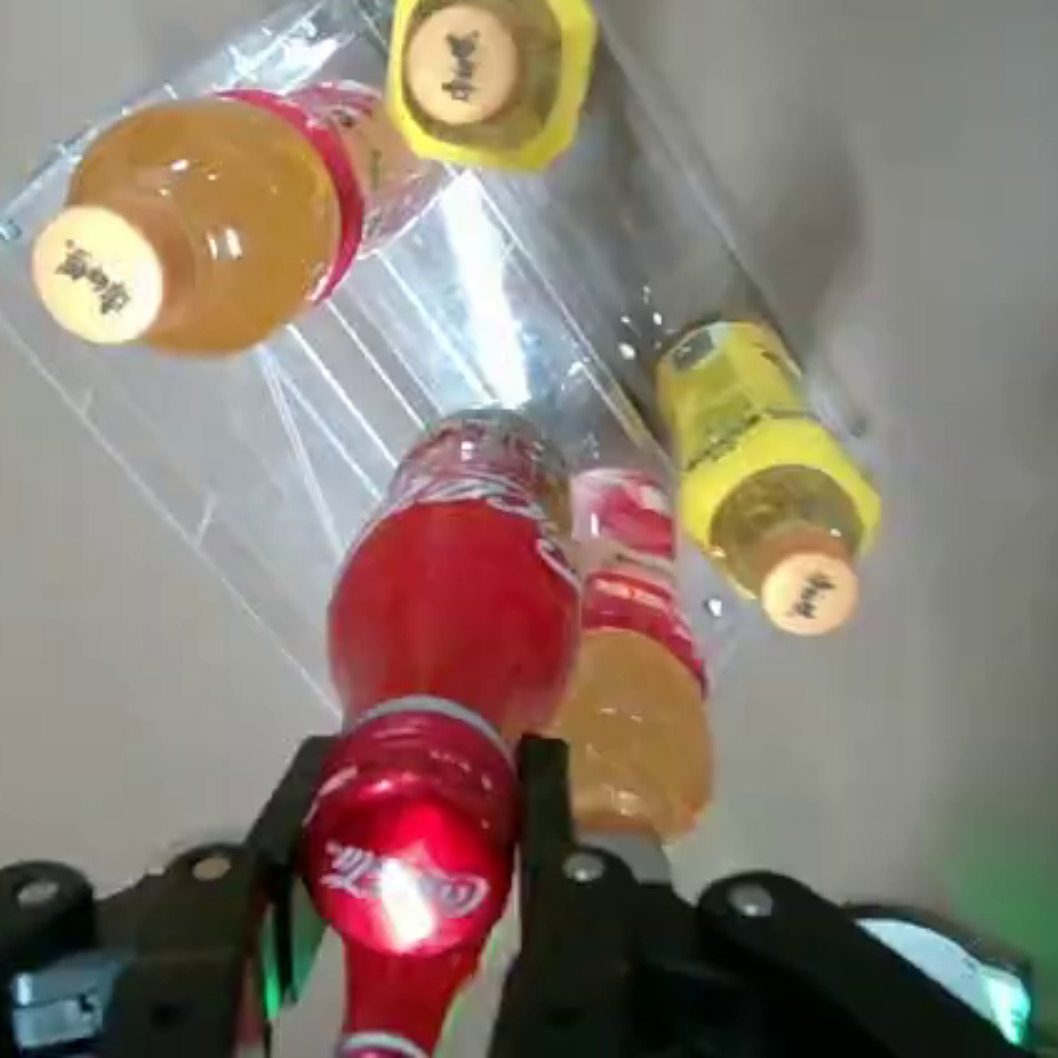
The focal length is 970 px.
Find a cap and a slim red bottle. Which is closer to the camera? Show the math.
Cap: at (462, 61), depth: about 24.3 cm
Slim red bottle: at (457, 602), depth: about 16.7 cm
Compare the depths: 16.7 < 24.3
Closer to the camera: slim red bottle
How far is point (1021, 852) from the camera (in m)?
0.588
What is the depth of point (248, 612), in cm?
58.7
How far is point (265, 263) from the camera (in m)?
0.239
